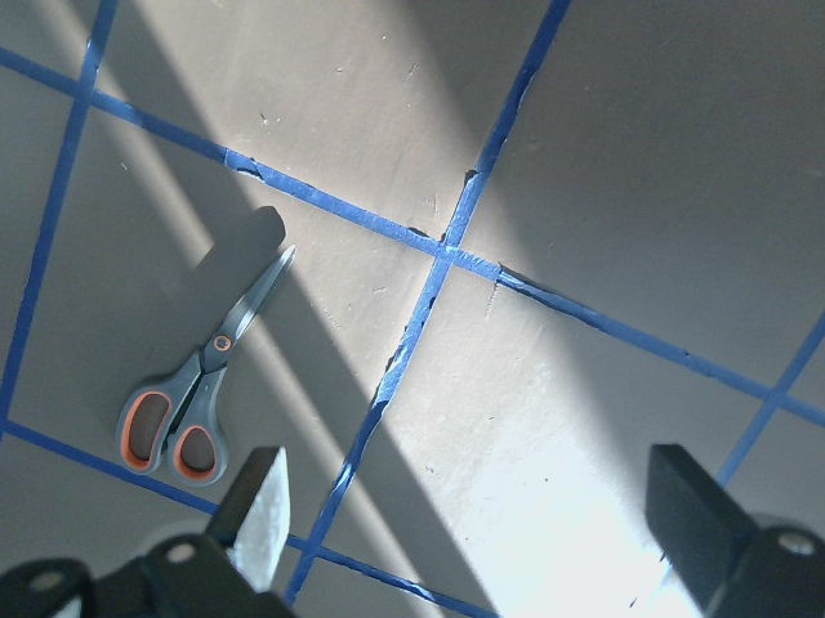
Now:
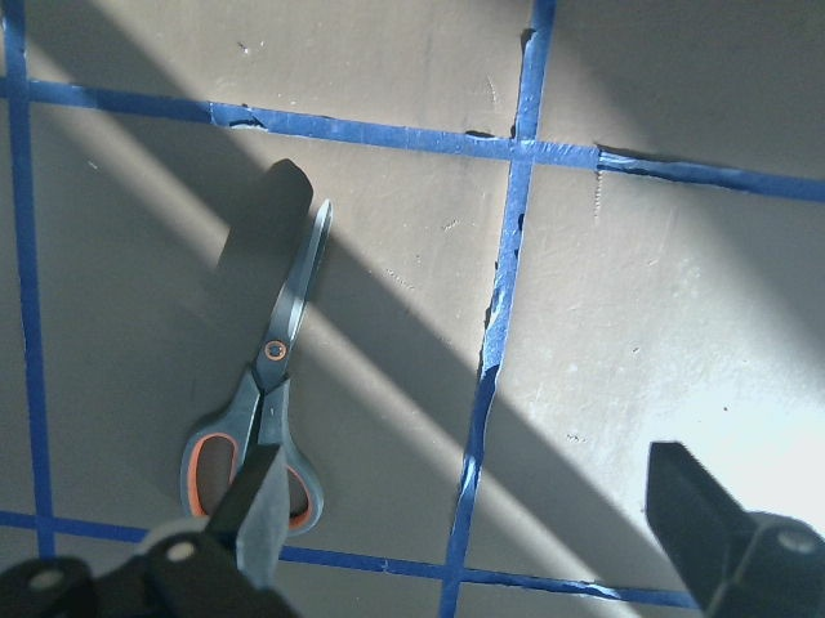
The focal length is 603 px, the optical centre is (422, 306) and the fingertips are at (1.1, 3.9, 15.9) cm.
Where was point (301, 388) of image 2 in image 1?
[233, 376]
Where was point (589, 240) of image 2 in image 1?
[478, 329]
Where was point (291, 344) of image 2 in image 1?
[236, 342]
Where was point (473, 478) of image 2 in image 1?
[346, 480]
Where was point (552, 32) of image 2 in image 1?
[489, 178]
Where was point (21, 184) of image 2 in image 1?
[62, 163]
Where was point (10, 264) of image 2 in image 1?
[36, 218]
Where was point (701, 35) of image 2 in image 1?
[593, 211]
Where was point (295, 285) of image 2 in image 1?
[252, 299]
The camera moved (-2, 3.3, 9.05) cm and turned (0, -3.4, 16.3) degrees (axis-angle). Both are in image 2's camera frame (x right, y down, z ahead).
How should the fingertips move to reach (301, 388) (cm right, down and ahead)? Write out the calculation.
In image 1: (233, 376)
Lens distortion: small
With the camera's turn undone = (233, 376) rotated by (0, 3.4, -16.3) degrees = (298, 419)
Shift in y = 419 - 388 = 31 px
Pixels from centre = 419 - 306 = 113 px
Depth = (focal length * move down - pixels from centre * move ahead) / shift = (603 * 3.3 - 113 * 9.05) / 31 = (1989.9 - 1022.65) / 31 = 967.25 / 31 = 31.2 cm
Right of the camera = (x - centre x) * depth / focal length = (301 - 422) * 31.2 / 603 = -6.3 cm
Down from the camera = (y - centre y) * depth / focal length = (388 - 306) * 31.2 / 603 = 4.2 cm
From the fingertips = (right, down, depth) - fingertips = (-6.3, 4.2, 31.2) - (1.1, 3.9, 15.9) = (-7.4, 0.3, 15.3) cm
Is that point where the fingertips would close? no
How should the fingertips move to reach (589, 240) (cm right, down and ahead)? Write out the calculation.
In image 1: (478, 329)
Lens distortion: small
With the camera's turn undone = (478, 329) rotated by (0, 3.4, -16.3) degrees = (518, 307)
Shift in x = 518 - 589 = -71 px
Pixels from centre = 518 - 422 = 96 px
Depth = (focal length * move right - pixels from centre * move ahead) / shift = (603 * (-2) - 96 * 9.05) / (-71) = (-1206 - 868.8) / (-71) = -2074.8 / (-71) = 29.2 cm
Right of the camera = (x - centre x) * depth / focal length = (589 - 422) * 29.2 / 603 = 8.1 cm
Down from the camera = (y - centre y) * depth / focal length = (240 - 306) * 29.2 / 603 = -3.2 cm
From the fingertips = (right, down, depth) - fingertips = (8.1, -3.2, 29.2) - (1.1, 3.9, 15.9) = (7.0, -7.1, 13.3) cm
Is that point where the fingertips would close? no
